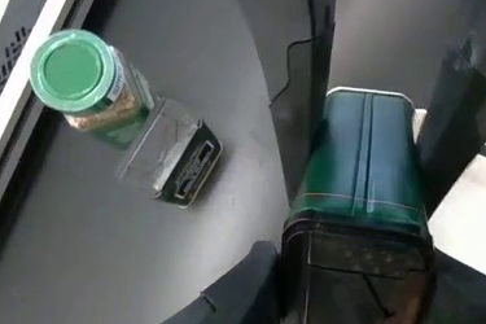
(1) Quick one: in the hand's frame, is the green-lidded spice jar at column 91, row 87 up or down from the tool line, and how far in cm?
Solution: 3.1 cm up
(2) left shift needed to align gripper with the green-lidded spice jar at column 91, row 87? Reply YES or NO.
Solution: YES
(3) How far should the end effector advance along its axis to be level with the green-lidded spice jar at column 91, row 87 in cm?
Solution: roughly 13.2 cm
